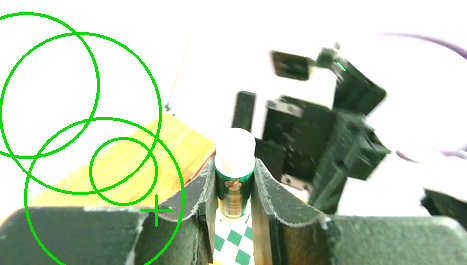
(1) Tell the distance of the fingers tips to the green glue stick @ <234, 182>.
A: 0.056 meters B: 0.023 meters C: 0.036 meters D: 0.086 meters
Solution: C
